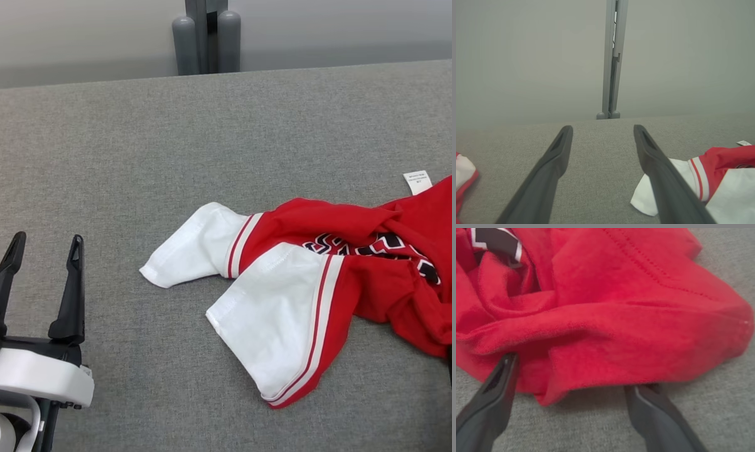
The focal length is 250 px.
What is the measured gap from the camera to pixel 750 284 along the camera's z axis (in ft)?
0.433

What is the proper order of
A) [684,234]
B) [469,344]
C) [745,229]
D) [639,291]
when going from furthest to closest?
[745,229] > [684,234] > [639,291] > [469,344]

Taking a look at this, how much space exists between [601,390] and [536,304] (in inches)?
1.88

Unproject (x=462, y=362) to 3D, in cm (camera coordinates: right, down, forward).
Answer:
(-6.4, 1.1, 10.5)

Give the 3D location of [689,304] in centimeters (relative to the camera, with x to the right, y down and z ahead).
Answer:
(2.9, -1.3, 9.5)

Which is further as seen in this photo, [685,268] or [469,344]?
[685,268]

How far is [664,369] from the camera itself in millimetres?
91

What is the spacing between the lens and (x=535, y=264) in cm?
12.5

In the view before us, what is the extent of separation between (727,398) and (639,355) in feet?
0.145

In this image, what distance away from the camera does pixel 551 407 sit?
0.114m

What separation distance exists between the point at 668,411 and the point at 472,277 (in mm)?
101

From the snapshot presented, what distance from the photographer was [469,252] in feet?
0.376

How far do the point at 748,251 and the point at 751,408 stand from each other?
85 millimetres

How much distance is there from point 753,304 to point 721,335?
42 mm

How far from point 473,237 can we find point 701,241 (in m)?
0.128

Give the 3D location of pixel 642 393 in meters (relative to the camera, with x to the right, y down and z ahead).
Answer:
(0.011, 0.017, 0.088)

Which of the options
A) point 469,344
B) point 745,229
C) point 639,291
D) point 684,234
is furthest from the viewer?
point 745,229

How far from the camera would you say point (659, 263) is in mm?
115

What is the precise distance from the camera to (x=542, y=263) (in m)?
0.125

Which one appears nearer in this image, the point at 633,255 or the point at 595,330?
the point at 595,330

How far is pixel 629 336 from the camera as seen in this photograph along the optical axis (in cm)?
8.8

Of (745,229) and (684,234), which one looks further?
(745,229)

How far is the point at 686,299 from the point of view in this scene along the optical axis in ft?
0.326
